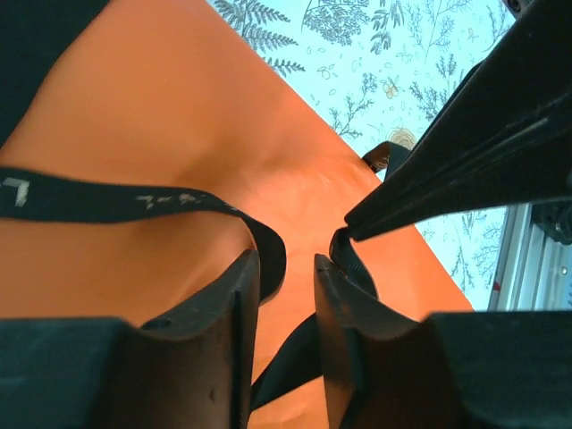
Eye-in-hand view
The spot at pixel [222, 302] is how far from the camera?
9.0 cm.
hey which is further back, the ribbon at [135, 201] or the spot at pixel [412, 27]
The spot at pixel [412, 27].
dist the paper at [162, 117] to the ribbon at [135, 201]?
4.2 cm.
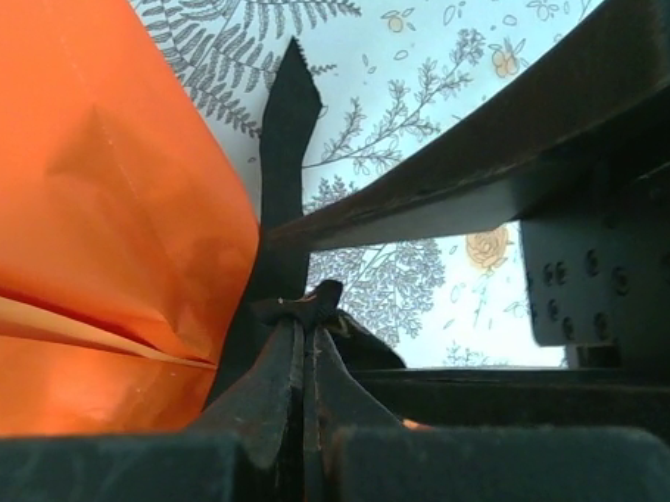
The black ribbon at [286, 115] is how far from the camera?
24.8 cm.
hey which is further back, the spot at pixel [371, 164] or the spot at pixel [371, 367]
The spot at pixel [371, 164].
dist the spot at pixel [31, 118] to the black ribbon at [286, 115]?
11.6 cm.
